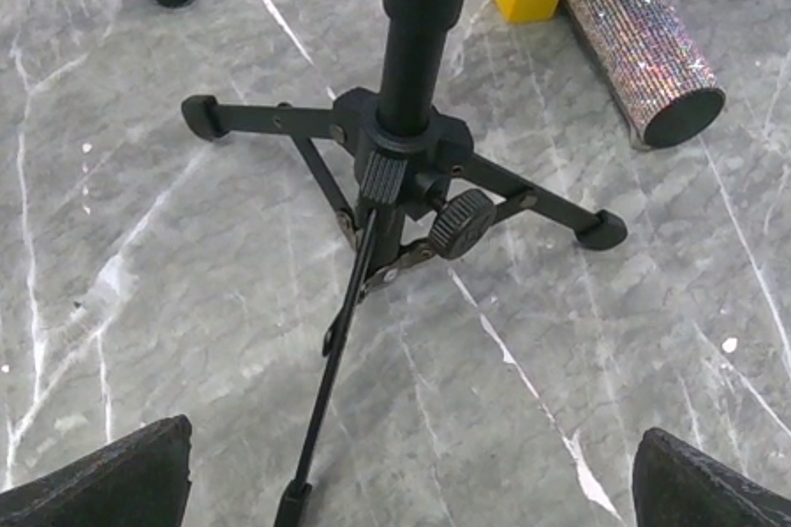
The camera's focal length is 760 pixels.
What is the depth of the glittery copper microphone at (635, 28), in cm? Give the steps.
Real size ≈ 3.8 cm
Opposite edges: (591, 52), (672, 9)
Size in the image = sqrt((672 - 591)^2 + (52 - 9)^2) = 92 px
Distance from the camera = focal length * real size / size in the image = 760 * 3.8 / 92 = 31.4 cm
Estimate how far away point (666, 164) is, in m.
0.343
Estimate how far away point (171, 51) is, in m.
0.322
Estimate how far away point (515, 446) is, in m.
0.268
